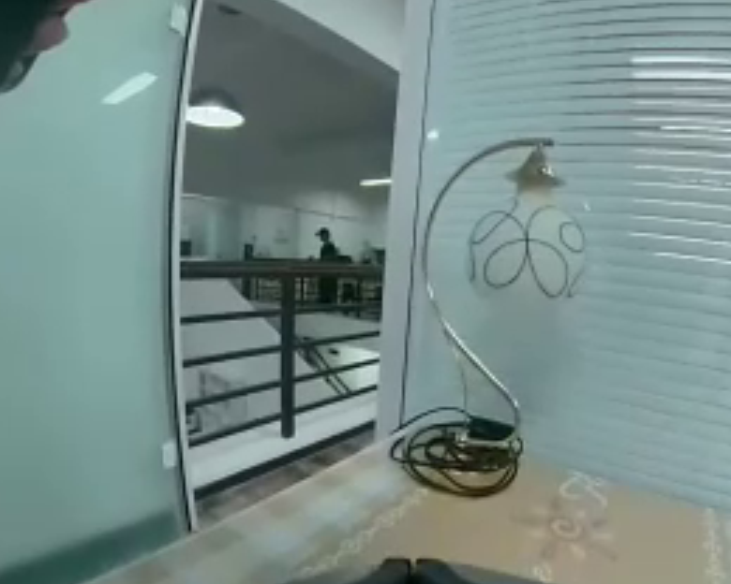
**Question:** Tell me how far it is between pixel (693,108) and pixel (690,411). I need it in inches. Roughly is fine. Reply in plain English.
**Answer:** In the real scene, pixel (693,108) and pixel (690,411) are separated by 15 inches, point to point.

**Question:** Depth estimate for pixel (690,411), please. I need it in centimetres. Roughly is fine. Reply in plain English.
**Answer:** Measured from the camera, pixel (690,411) is 43 centimetres away.

